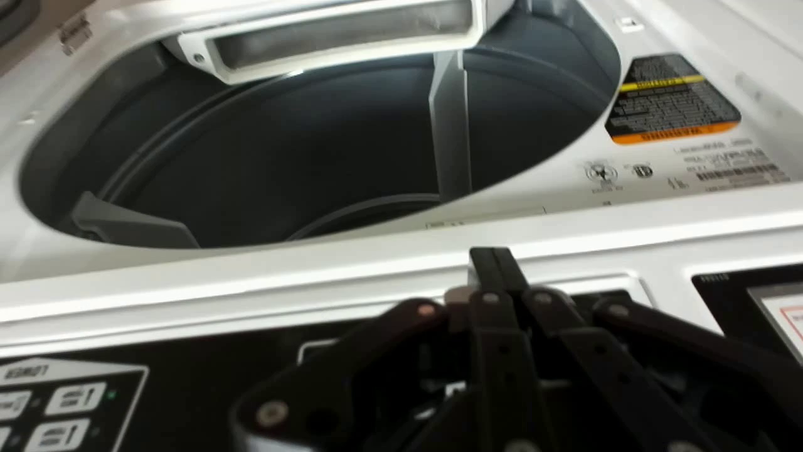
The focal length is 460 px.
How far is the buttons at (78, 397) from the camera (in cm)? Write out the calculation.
Real size ≈ 2.3 cm
Endpoints: (49, 401), (102, 395)
Apparent size = √((102 - 49)² + (401 - 395)²) = 53 px
Distance = focal length × real size / apparent size = 460 × 2.3 / 53 = 20.0 cm
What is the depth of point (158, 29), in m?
0.550
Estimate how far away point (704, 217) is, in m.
0.213
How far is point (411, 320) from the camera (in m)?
0.116
